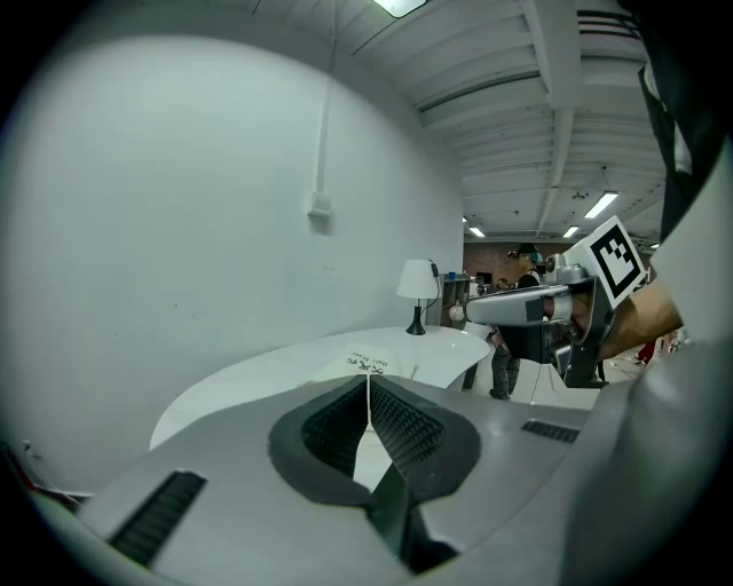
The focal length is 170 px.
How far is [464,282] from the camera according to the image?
170.1 centimetres

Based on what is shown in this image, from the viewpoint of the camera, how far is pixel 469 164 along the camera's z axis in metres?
1.827

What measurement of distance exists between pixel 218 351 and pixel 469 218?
488.2 cm

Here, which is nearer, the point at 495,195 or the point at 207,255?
the point at 207,255

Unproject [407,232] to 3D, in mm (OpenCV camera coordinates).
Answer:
(269, -400, 1100)

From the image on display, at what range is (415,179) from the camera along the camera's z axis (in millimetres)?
1115

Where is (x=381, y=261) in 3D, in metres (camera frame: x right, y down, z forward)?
(0.086, -0.177, 0.963)

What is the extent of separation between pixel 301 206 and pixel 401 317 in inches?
35.27

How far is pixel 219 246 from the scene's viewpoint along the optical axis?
447 mm

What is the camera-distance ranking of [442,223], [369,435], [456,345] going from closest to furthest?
[369,435] < [456,345] < [442,223]

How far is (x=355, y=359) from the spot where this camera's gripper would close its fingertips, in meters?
0.379

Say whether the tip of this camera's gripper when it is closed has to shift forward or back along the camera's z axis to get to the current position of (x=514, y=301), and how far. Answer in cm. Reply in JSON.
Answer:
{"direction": "forward", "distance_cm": 2.1}

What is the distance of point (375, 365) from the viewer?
0.443 metres

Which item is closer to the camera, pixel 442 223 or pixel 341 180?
pixel 341 180

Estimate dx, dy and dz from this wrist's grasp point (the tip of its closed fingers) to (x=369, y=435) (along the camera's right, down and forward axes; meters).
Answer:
(-0.003, 0.226, 0.171)

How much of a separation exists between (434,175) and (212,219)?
163.8 centimetres

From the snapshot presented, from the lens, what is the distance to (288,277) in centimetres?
62.4

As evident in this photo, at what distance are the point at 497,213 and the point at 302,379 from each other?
15.507ft

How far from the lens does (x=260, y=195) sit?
50.8 centimetres

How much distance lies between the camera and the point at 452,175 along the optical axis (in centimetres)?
160.5

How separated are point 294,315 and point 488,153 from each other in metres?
2.688

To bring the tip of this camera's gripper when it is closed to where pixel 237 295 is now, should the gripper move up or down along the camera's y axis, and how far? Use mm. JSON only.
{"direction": "up", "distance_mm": 43}

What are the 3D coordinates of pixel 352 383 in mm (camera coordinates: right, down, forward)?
(-9, 53, 93)

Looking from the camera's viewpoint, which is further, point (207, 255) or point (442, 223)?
point (442, 223)

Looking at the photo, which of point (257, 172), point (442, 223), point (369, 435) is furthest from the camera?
point (442, 223)

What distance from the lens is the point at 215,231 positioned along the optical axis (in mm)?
432

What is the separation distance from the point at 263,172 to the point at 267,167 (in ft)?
0.079
